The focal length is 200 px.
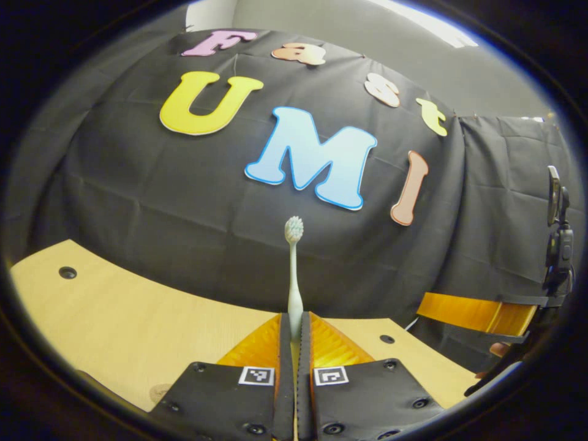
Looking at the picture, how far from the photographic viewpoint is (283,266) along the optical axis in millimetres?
608

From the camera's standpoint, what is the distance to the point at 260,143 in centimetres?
58.1

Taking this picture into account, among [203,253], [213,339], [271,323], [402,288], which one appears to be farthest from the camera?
[402,288]

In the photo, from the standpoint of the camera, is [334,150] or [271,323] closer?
[271,323]

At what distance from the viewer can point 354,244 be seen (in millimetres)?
644

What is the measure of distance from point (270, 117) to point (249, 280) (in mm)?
622

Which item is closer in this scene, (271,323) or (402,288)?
(271,323)

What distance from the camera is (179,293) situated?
1.429ft

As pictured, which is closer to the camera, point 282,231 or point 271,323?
point 271,323

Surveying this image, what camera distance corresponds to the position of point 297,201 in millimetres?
605

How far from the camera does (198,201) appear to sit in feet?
1.756

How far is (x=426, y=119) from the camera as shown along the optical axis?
684mm

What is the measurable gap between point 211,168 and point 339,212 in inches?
17.22

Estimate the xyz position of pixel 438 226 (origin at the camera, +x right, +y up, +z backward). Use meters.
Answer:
(0.629, -0.028, -0.686)

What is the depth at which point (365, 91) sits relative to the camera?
24.70 inches

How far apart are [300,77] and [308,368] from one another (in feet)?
2.971

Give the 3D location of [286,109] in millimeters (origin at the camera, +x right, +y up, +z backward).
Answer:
(-25, 444, -586)

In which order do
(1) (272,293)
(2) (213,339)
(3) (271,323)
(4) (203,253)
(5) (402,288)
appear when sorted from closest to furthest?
(3) (271,323) < (2) (213,339) < (4) (203,253) < (1) (272,293) < (5) (402,288)

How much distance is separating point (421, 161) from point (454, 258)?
0.502 metres

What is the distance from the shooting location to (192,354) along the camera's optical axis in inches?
9.47

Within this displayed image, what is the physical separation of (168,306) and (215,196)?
1.228ft

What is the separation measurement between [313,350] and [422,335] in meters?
0.967

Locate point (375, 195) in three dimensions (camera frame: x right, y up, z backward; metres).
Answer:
(0.287, 0.103, -0.643)
